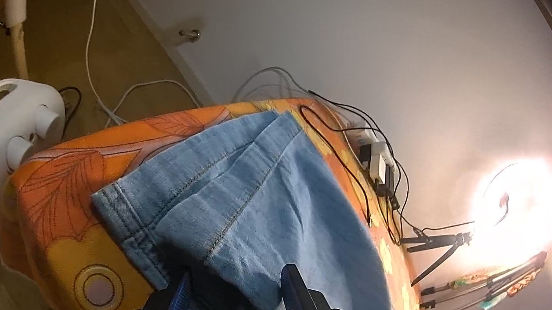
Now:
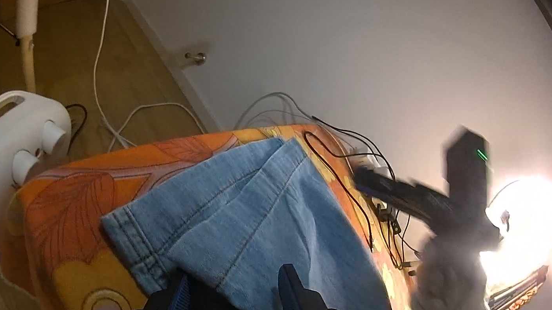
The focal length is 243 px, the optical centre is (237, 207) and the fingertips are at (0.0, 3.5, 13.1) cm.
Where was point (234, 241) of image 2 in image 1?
[225, 213]
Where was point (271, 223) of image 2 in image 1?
[264, 196]
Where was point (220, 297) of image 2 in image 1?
[208, 270]
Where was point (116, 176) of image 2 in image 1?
[106, 153]
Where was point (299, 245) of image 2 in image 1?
[292, 217]
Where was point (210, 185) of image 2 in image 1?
[201, 159]
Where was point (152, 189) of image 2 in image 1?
[141, 164]
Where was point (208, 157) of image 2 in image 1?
[199, 131]
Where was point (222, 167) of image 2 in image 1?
[213, 140]
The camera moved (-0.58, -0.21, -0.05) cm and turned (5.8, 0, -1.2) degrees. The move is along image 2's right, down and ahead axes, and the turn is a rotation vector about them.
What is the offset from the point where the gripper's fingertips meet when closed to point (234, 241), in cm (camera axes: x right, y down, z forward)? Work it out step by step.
Match in image 1: (225, 213)
Lens distortion: small
With the camera's turn undone = (225, 213) rotated by (-5.8, 0, 1.2) degrees = (225, 238)
Disparity in x = 225 − 234 = -9 px, too small to triangulate
Depth ≈ 13.8 cm
Right of the camera = (x − centre x) × depth ÷ focal length = (234 − 237) × 13.8 ÷ 243 = -0.2 cm
Down from the camera = (y − centre y) × depth ÷ focal length = (241 − 207) × 13.8 ÷ 243 = 1.9 cm
From the fingertips = (right, down, depth) − fingertips = (-0.2, 1.9, 13.8) − (0.0, 3.5, 13.1) = (-0.2, -1.6, 0.7) cm
Between the fingers? maybe
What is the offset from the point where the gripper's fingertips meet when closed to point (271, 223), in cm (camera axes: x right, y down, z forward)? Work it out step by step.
Match in image 1: (264, 196)
Lens distortion: small
With the camera's turn undone = (264, 196) rotated by (-5.8, 0, 1.2) degrees = (264, 221)
Disparity in x = 264 − 271 = -7 px, too small to triangulate
Depth ≈ 16.8 cm
Right of the camera = (x − centre x) × depth ÷ focal length = (271 − 237) × 16.8 ÷ 243 = 2.4 cm
Down from the camera = (y − centre y) × depth ÷ focal length = (223 − 207) × 16.8 ÷ 243 = 1.1 cm
From the fingertips = (right, down, depth) − fingertips = (2.4, 1.1, 16.8) − (0.0, 3.5, 13.1) = (2.4, -2.4, 3.7) cm
Between the fingers? no
